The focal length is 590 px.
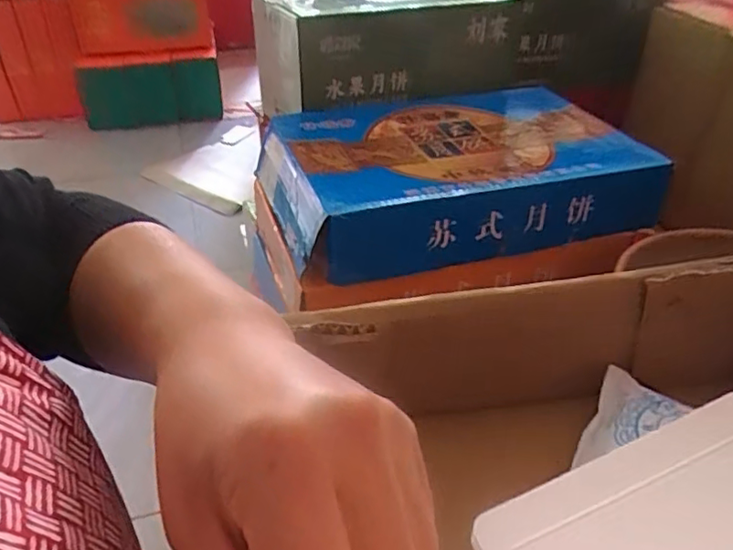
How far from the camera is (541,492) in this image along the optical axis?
222 mm

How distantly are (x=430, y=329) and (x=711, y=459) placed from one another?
0.493 feet

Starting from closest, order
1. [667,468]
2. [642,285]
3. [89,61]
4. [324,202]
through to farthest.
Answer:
1. [667,468]
2. [642,285]
3. [324,202]
4. [89,61]

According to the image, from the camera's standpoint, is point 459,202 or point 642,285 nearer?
point 642,285

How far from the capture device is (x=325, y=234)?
697 millimetres

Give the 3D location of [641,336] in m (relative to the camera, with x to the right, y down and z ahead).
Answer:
(0.163, 0.037, 0.348)

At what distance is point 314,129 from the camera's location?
86.6 cm

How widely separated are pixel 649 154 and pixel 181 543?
0.798m

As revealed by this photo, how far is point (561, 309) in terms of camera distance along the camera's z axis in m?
0.334

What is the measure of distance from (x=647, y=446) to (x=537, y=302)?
11.3cm

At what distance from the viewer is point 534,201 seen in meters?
0.743

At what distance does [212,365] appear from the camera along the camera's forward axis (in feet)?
0.601

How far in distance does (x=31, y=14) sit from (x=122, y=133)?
53.9cm

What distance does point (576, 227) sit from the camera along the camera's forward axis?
78.3 cm

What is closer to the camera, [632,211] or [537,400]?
[537,400]

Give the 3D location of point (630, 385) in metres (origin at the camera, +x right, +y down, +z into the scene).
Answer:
(0.149, 0.062, 0.332)

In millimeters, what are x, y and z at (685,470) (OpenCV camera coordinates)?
(119, 73, 220)

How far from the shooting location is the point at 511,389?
364 mm

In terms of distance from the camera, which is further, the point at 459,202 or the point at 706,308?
the point at 459,202

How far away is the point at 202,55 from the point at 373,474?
2.234m

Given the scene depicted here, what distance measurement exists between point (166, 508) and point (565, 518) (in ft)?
0.458

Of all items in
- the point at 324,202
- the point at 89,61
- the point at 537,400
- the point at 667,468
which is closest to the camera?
the point at 667,468

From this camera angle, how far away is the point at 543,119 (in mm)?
1020
